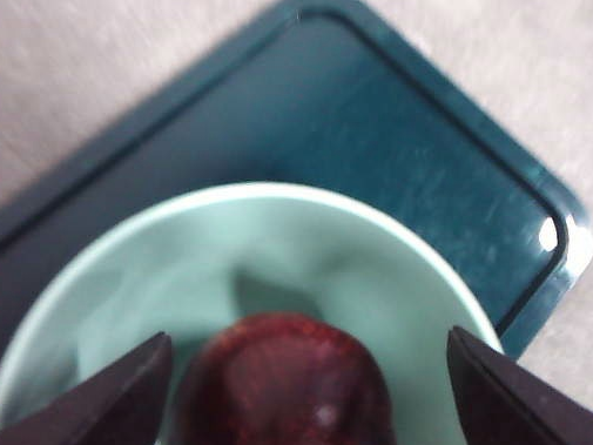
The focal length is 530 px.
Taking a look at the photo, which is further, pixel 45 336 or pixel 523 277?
pixel 523 277

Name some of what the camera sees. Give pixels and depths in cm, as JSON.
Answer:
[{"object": "plum", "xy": [285, 410], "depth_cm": 11.7}]

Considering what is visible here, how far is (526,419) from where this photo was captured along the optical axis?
8.4cm

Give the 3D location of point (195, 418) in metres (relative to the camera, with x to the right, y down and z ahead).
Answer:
(-0.023, 0.045, 0.123)

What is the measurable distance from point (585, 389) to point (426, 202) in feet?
0.298

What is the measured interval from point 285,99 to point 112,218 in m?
0.080

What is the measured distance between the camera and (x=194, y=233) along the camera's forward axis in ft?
0.476

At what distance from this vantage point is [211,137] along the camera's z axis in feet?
0.662

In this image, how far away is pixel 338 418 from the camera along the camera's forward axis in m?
0.119

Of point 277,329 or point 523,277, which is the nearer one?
point 277,329

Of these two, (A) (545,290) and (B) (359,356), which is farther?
(A) (545,290)

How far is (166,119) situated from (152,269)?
0.074 metres

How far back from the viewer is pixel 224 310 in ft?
0.589

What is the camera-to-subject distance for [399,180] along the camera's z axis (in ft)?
0.683

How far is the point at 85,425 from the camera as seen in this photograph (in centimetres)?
8.6

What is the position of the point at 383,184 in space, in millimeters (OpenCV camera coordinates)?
(34, -15, 207)

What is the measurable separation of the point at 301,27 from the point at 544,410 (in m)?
0.182

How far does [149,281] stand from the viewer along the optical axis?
0.153m
